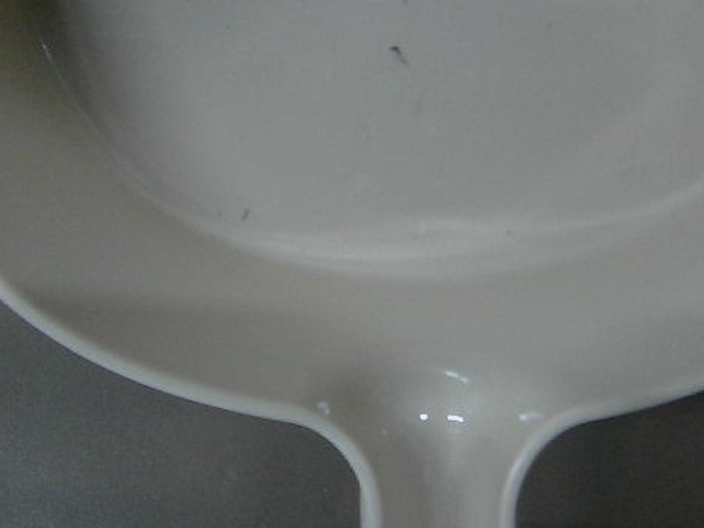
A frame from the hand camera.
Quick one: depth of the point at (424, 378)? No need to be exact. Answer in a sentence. It's roughly 6 inches from the lens.
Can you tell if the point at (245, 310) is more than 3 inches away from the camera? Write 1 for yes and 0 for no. 1
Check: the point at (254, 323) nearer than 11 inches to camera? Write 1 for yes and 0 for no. 1
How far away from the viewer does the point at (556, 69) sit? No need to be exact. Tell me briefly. 7 inches.
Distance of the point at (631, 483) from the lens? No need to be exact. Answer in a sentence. It's roughly 9 inches from the lens.
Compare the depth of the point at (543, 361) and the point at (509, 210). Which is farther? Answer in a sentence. The point at (509, 210) is further away.
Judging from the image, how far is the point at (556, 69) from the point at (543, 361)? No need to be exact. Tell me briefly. Just about 3 inches.
